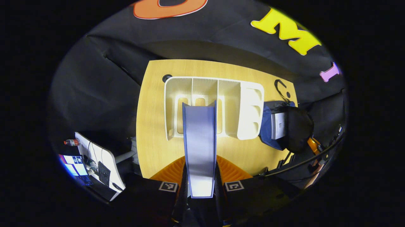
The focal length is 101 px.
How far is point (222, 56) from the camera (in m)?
0.441
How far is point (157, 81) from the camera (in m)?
0.448
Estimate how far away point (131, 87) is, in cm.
72.6
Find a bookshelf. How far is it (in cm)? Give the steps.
Location: (211, 107)
Opposite edges: (184, 150), (216, 149)
Size in pixels = √((216 - 184)² + (150 - 149)²) = 32 px
Real size ≈ 4.0 cm
Depth = focal length × real size / size in pixels = 101 × 4.0 / 32 = 12.6 cm
